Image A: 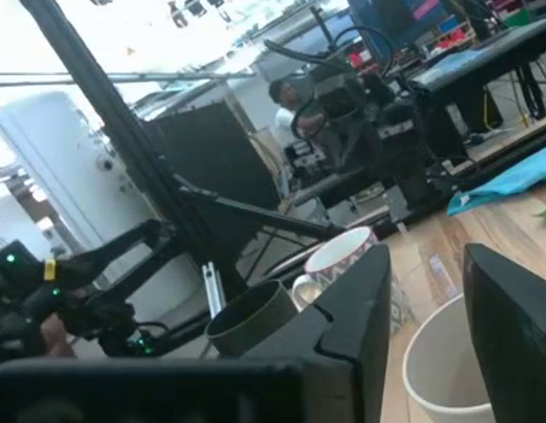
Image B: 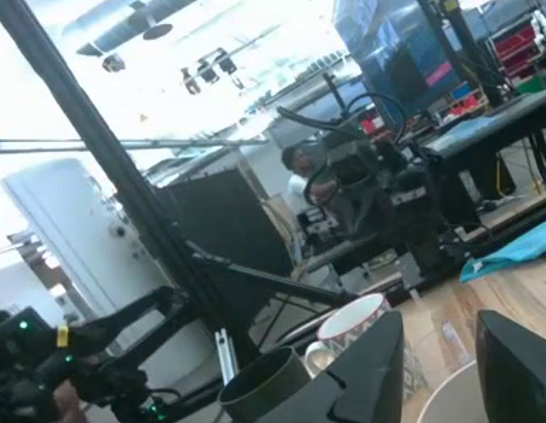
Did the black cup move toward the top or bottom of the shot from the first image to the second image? bottom
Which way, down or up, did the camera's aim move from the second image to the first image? down
